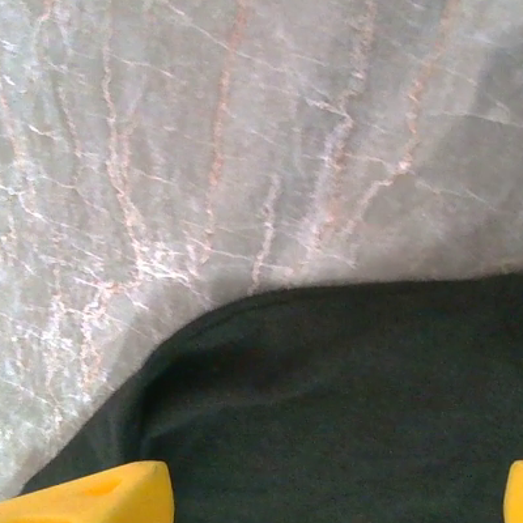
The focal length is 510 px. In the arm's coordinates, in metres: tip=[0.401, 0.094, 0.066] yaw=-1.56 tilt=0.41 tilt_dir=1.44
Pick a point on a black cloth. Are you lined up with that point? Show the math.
Black cloth: at (340, 428)
Going straight down, the gripper lands at: (408, 365)
Error right in the image ~ -0.018 m
Error up in the image ~ -0.024 m
Image right, in the arm's axes = (cos(yaw), sin(yaw)) = (cos(-1.56), sin(-1.56)) = (0.011, -1.000)
Image up, in the arm's axes = (-sin(yaw), cos(yaw)) = (1.000, 0.011)
Move = error right * image right + error up * image up = -0.018 * (0.011, -1.000) + (-0.024) * (1.000, 0.011) = (-0.024, 0.018) m
New position = tip + move = (0.401, 0.094) + (-0.024, 0.018) = (0.377, 0.112) m
Distance to move = sqrt((-0.024)**2 + 0.018**2) = 0.030 m
Lined up (within 0.02 m)? 0.030 >= 0.02, so no
